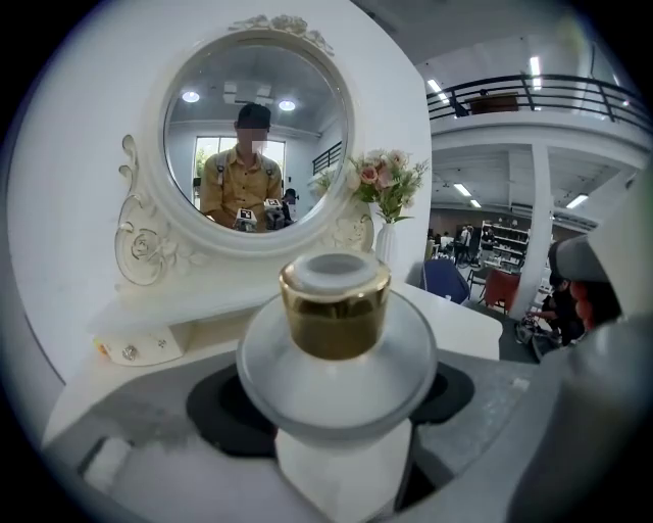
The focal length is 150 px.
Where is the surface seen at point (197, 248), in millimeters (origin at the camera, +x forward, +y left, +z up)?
(253, 262, 31)

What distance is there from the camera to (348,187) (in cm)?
36.6

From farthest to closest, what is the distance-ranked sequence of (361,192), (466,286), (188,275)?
(466,286), (361,192), (188,275)

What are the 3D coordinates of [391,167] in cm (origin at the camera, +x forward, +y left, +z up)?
(28.1, -13.2, 20.5)

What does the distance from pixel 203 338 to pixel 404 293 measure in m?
0.55

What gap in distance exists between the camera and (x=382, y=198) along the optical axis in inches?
13.34

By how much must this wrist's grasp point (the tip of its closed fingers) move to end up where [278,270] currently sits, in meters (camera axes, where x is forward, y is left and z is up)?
(0.243, 0.127, 0.039)

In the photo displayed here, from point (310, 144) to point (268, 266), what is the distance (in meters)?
3.90

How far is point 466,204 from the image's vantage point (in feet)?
12.31

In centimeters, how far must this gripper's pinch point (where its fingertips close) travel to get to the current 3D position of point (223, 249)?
28.7

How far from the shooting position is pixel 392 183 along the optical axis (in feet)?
0.98

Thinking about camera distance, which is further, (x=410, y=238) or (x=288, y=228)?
(x=410, y=238)

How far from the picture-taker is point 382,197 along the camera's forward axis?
334 mm

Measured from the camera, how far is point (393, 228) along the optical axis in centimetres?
39.6

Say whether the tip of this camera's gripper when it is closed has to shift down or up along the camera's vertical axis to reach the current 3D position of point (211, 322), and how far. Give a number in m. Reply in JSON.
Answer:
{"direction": "down", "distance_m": 0.080}

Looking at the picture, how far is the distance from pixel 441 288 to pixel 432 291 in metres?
0.10

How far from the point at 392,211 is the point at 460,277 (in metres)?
0.79

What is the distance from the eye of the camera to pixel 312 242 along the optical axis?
1.241 ft

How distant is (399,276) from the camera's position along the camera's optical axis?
72.8 cm

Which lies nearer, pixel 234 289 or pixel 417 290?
pixel 234 289

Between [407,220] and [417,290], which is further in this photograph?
[407,220]

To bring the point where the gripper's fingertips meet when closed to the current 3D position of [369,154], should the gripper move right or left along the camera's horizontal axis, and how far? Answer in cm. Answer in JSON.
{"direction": "right", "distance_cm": 8.7}

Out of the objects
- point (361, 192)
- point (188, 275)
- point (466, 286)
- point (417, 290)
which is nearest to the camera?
point (188, 275)

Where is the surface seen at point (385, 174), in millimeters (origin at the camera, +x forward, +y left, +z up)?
(294, -122, 194)

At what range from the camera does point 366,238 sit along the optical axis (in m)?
0.46

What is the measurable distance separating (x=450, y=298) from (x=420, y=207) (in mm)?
503

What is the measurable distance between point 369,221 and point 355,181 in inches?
6.44
